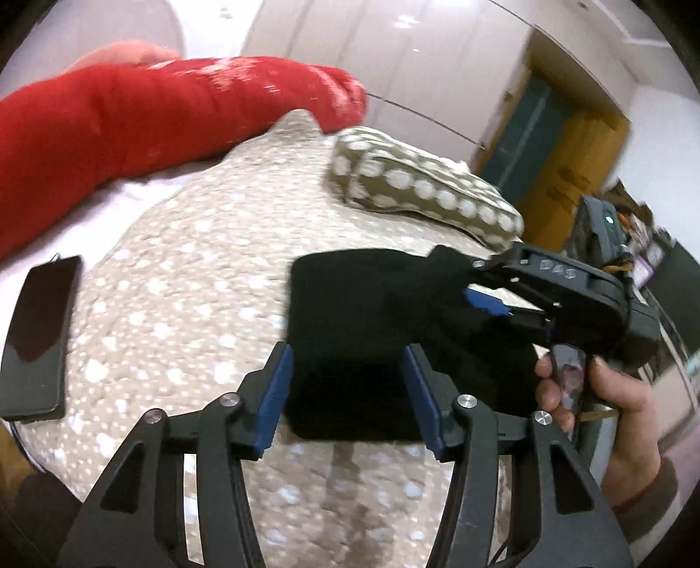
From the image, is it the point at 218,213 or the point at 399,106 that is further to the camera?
the point at 399,106

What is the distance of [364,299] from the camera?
8.48 inches

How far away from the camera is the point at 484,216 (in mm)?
453

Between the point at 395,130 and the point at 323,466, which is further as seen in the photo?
the point at 395,130

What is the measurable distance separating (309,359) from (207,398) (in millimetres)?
72

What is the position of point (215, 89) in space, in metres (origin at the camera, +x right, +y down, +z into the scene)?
(-0.205, -0.307, 0.300)

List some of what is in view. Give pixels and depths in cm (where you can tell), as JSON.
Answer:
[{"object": "spotted quilt", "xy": [183, 280], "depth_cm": 20.1}, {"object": "phone", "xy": [36, 332]}, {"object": "black pants", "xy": [371, 315], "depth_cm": 20.5}]

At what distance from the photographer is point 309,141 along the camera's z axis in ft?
1.85

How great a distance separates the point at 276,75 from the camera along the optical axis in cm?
43.2

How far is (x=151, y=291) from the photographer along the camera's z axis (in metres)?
0.18

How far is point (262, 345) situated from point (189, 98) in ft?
1.15

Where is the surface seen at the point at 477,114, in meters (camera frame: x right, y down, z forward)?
(1.029, -1.354, 1.630)

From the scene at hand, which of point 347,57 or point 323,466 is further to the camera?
point 347,57

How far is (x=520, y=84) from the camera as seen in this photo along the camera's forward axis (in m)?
1.78

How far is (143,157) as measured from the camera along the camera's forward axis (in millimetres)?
256

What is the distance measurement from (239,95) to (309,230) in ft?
0.94

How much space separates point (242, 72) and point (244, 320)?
0.47m

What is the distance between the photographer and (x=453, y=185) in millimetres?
433
